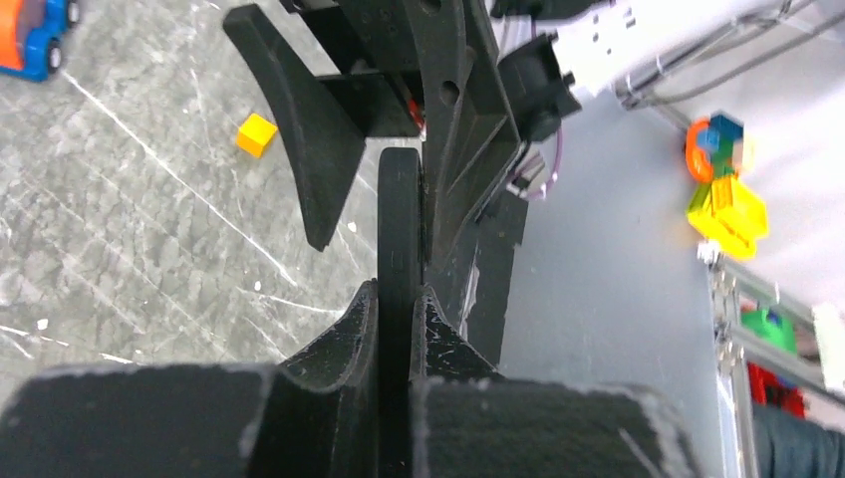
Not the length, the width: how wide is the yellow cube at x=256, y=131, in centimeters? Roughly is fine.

Approximately 3 centimeters.

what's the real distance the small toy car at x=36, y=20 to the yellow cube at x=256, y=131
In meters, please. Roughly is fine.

Close to 0.17 meters.

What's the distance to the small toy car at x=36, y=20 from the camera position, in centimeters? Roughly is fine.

32 centimeters or so.

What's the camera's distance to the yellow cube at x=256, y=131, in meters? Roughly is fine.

Its depth is about 0.38 meters.

